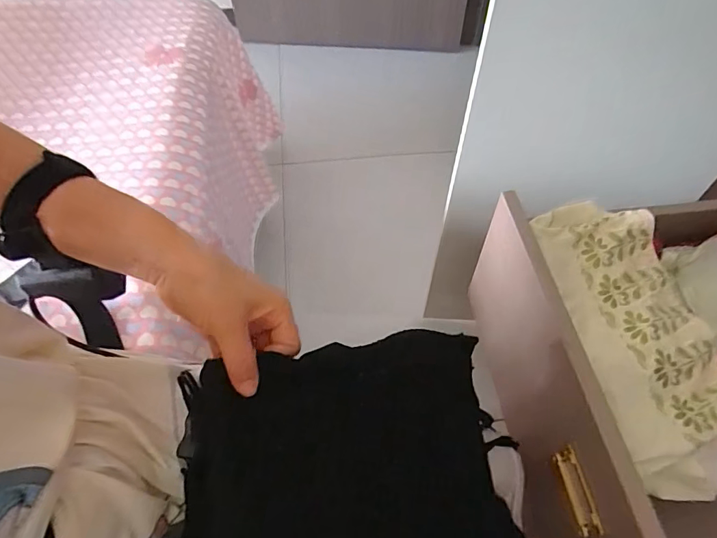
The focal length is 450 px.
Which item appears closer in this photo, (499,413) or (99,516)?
(99,516)

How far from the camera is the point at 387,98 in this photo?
1.570m

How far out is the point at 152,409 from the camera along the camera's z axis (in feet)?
1.219

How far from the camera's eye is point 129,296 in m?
0.517

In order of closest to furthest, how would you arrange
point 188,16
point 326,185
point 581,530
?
point 581,530 → point 188,16 → point 326,185

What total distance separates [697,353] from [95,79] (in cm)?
89.7

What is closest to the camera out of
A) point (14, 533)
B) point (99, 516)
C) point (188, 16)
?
point (14, 533)

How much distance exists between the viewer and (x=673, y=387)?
44.3 centimetres

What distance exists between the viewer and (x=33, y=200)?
305 millimetres

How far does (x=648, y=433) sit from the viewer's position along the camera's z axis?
0.419 metres

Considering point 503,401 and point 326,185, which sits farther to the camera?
point 326,185

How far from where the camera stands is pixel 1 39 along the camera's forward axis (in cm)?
77.5

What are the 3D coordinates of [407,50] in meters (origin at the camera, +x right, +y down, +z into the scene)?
(0.168, -0.729, 1.485)

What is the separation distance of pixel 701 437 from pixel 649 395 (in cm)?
5.8

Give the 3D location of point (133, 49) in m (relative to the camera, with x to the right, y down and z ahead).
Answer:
(-0.361, -0.355, 0.749)

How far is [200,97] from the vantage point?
0.697m

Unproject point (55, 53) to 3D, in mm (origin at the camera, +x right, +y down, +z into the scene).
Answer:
(-495, -355, 770)

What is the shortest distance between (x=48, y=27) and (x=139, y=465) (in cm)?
79.1

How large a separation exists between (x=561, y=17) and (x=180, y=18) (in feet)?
2.139

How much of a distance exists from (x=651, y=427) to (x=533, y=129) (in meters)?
0.429

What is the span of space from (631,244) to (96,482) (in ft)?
1.803

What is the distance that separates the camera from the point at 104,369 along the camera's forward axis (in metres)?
0.375
